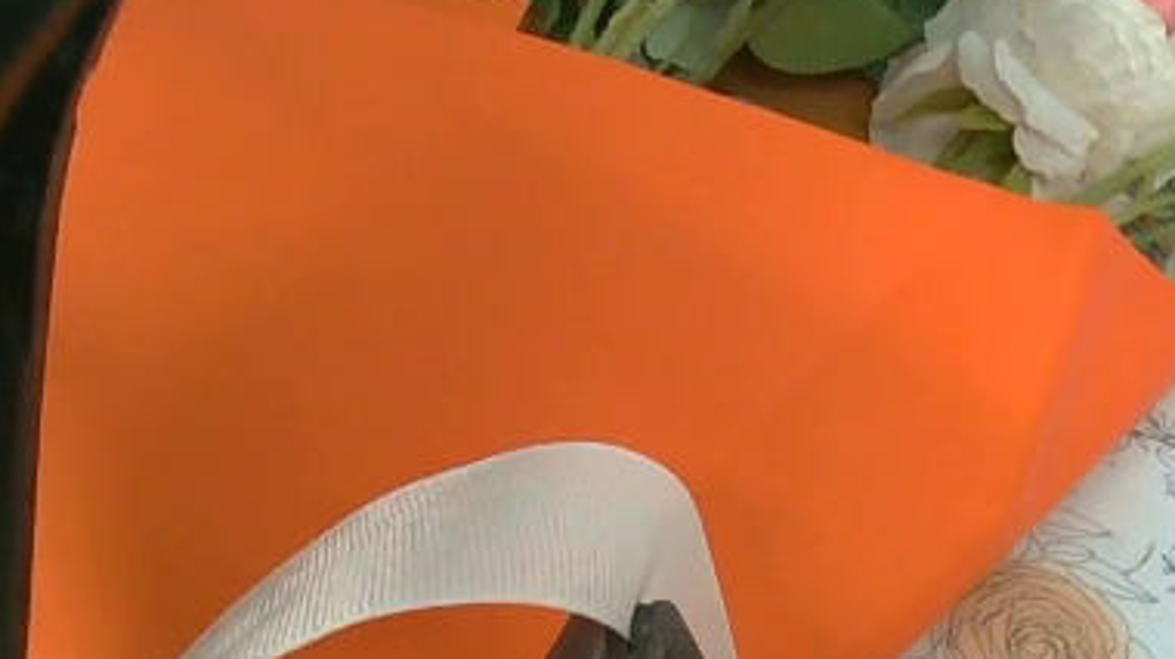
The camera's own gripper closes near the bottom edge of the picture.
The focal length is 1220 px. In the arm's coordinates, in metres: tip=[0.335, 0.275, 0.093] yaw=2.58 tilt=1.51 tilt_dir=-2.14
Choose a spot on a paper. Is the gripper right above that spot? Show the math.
Paper: at (579, 261)
Spot straight below the gripper: (632, 627)
Offset right in the picture ≈ -0.008 m
Offset up in the picture ≈ 0.088 m
Picture right, in the arm's axes = (cos(yaw), sin(yaw)) = (cos(2.58), sin(2.58)) = (-0.846, 0.533)
Picture up, in the arm's axes = (-sin(yaw), cos(yaw)) = (-0.533, -0.846)
Move = offset right × picture right + offset up × picture up = -0.008 × (-0.846, 0.533) + 0.088 × (-0.533, -0.846) = (-0.040, -0.079) m
New position = tip + move = (0.335, 0.275) + (-0.040, -0.079) = (0.295, 0.196) m
Distance to move = √((-0.040)² + (-0.079)²) = 0.089 m
Lined up (within 0.02 m)? 0.089 ≥ 0.02, so no
